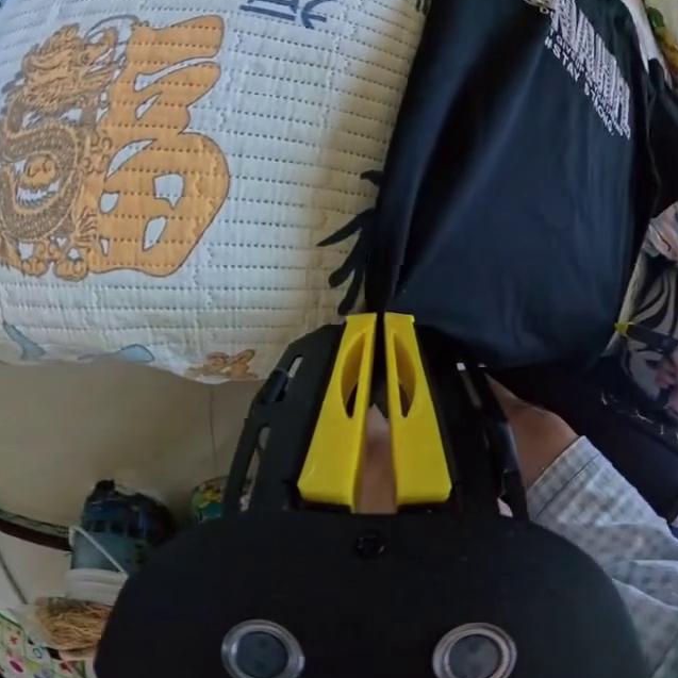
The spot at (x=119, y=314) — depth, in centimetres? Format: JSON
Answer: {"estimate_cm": 18.1}
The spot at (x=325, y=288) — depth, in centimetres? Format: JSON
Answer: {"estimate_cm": 23.0}
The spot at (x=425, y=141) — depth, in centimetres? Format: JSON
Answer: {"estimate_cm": 18.5}
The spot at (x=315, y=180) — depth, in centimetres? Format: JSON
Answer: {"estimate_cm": 19.7}
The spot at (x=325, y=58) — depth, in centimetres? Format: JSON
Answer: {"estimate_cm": 15.8}
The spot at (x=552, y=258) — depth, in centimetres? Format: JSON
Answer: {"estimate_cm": 30.4}
